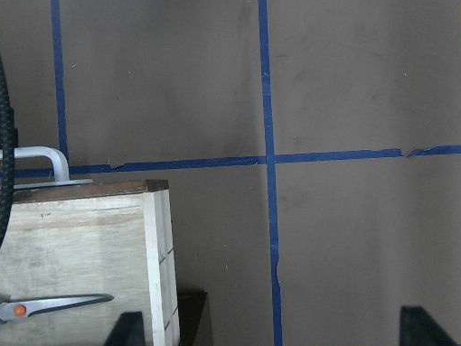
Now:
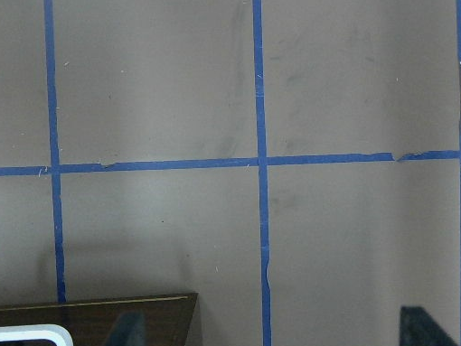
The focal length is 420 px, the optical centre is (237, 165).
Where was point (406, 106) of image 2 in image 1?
[414, 101]
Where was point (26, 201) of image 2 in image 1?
hidden
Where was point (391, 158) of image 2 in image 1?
[400, 154]
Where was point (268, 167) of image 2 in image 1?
[276, 165]
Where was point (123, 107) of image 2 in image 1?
[130, 108]
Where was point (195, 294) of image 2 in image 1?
[204, 293]
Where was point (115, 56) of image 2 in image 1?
[121, 57]
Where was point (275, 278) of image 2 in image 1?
[284, 276]
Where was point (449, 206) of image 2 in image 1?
[460, 201]
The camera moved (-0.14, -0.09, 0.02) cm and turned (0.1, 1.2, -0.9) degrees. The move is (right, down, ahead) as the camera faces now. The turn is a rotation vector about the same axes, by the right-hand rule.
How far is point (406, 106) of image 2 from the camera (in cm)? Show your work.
Match in image 1: (414, 101)
Lens distortion: small
With the camera's turn undone = (414, 101) rotated by (-0.1, -1.2, 0.9) degrees = (405, 105)
Parallax in x = 405 - 406 = -1 px, too small to triangulate
Depth by eye ~ 48.3 cm
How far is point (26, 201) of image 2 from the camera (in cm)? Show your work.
Match in image 1: hidden, so can't triangulate
Depth by eye ~ 48.5 cm
